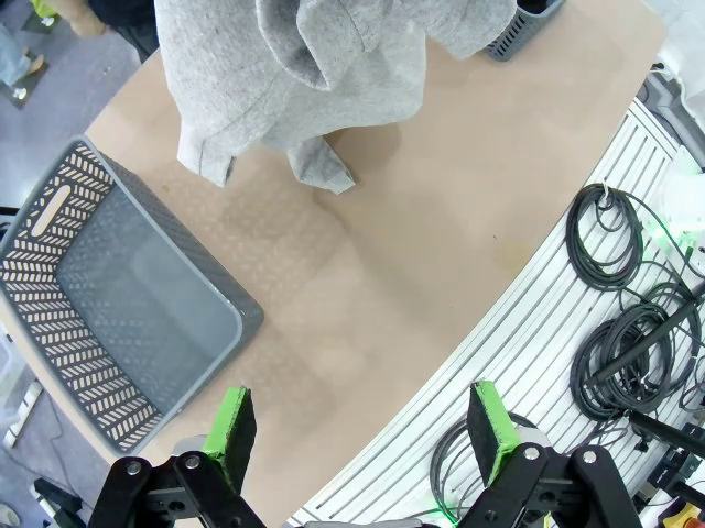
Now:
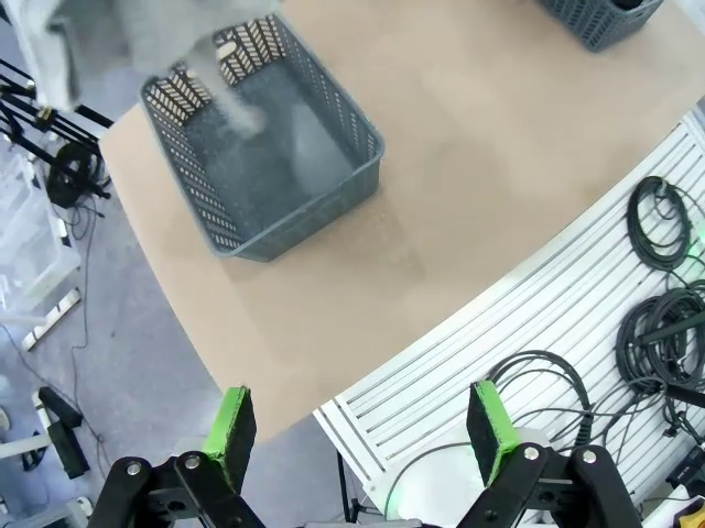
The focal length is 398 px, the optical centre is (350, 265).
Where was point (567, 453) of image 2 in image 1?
hidden
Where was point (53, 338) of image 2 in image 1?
[30, 431]
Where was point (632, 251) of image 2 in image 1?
[577, 278]
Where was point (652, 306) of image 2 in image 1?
[606, 334]
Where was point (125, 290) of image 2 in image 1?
hidden
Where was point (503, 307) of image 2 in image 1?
[439, 378]
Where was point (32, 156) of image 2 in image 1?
out of view
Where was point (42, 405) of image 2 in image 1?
[41, 496]
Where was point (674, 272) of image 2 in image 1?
[627, 288]
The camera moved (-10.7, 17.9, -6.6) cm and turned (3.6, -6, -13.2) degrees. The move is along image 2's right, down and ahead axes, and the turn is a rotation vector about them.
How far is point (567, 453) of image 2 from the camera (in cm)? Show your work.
Same point in image 1: hidden, so can't triangulate
Depth by eye ≈ 57.9 cm
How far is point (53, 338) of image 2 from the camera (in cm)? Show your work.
Same point in image 1: (30, 431)
Lens distortion: too large to triangulate
Depth by eye ≈ 153.3 cm
